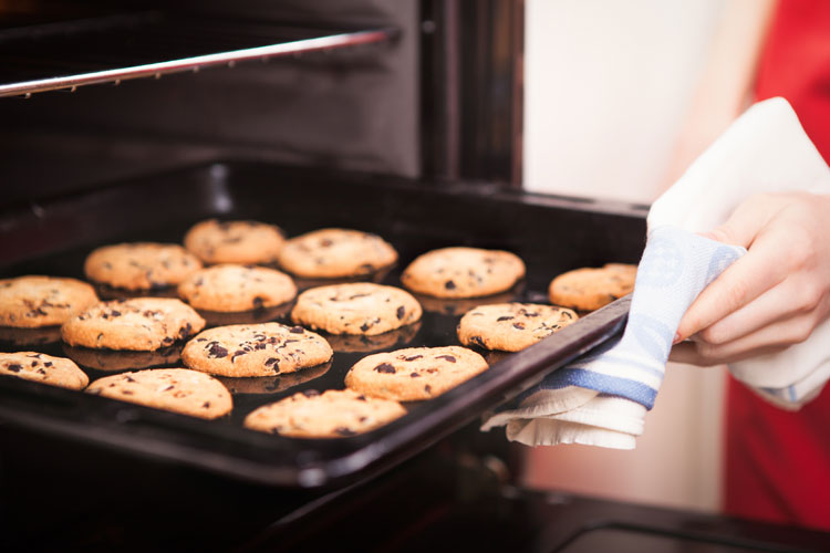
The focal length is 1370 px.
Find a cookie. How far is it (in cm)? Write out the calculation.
Location: (324, 415)
Endpoints: (245, 419), (405, 409)
Size in the image = √((405 - 245)² + (419 - 409)²) = 160 px
Actual size ≈ 8.0 cm
Distance from the camera = focal length · actual size / size in the image = 1370 · 8.0 / 160 = 68.5 cm
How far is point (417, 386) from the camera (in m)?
0.729
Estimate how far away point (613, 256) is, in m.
0.909
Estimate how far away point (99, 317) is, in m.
0.833
